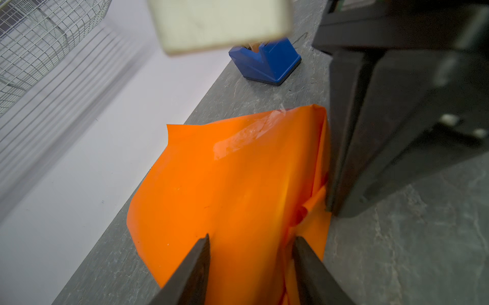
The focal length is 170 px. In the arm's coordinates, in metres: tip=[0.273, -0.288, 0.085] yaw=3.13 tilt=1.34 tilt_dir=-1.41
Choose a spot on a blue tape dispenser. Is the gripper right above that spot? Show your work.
Blue tape dispenser: pixel (264, 63)
Where the gripper would land: (245, 249)
Offset right in the image ≈ 0.029 m
Offset up in the image ≈ 0.276 m
Image right, in the arm's axes = (cos(yaw), sin(yaw)) = (cos(3.13), sin(3.13)) = (-1.000, 0.012)
Image up, in the arm's axes = (-sin(yaw), cos(yaw)) = (-0.012, -1.000)
Move = offset right * image right + offset up * image up = 0.029 * (-1.000, 0.012) + 0.276 * (-0.012, -1.000) = (-0.032, -0.276) m
New position = tip + move = (0.273, -0.288) + (-0.032, -0.276) = (0.241, -0.564) m
Distance to move = sqrt((-0.032)^2 + (-0.276)^2) = 0.278 m
Lined up (within 0.02 m)? 0.278 >= 0.02, so no
